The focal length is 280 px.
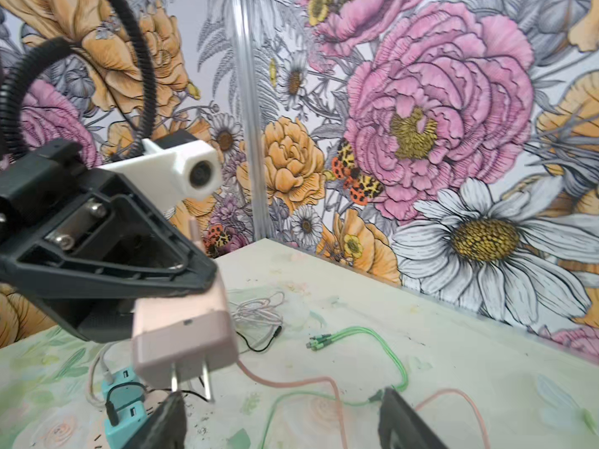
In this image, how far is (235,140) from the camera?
866 mm

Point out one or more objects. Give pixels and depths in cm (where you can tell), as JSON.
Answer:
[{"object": "plug", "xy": [184, 341], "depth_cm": 10.8}, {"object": "green cable", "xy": [388, 349]}]

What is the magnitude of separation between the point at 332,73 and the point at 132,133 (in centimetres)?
48.5

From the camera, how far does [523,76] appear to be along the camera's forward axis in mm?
448

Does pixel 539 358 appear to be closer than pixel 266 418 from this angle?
No

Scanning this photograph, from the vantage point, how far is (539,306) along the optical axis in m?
0.495

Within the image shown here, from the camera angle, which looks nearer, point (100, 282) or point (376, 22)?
point (100, 282)

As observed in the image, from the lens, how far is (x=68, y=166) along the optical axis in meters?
0.140

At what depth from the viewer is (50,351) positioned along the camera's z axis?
0.484 metres

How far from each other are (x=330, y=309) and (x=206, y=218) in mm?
472

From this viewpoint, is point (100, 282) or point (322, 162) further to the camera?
point (322, 162)

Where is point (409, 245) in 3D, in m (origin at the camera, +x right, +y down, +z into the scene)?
(0.240, 0.046, 0.633)

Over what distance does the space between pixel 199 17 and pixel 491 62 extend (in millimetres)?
662

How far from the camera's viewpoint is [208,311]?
11.7cm

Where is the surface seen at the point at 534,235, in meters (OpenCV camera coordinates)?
(0.376, 0.019, 0.477)

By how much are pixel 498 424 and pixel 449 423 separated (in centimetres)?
5.8

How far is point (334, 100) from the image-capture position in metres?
0.684

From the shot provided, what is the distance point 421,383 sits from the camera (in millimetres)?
402
